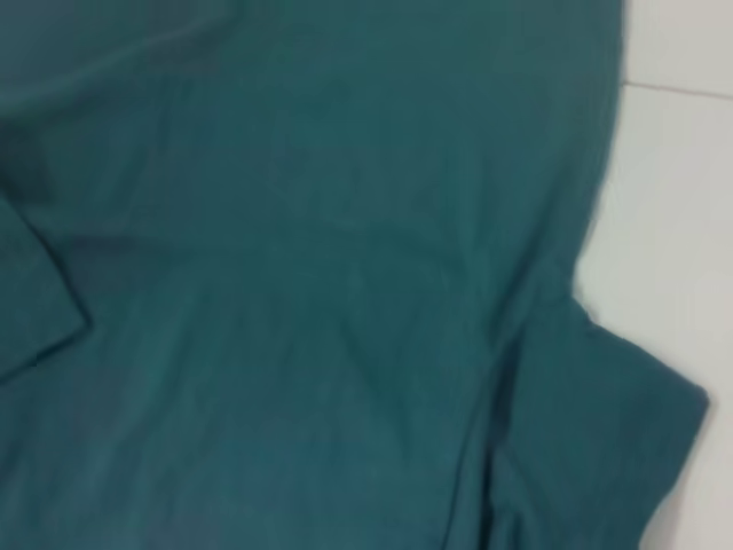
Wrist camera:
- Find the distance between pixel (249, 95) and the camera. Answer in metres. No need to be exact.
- Around 0.41 m.
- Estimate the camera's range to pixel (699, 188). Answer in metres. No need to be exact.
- Looks like 0.37 m.
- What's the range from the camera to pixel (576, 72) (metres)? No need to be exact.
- Approximately 0.41 m.
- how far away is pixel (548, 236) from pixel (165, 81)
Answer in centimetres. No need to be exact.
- ~25 cm
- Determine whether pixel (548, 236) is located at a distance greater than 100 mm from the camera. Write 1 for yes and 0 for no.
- 1
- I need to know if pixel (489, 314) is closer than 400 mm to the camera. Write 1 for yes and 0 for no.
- 1
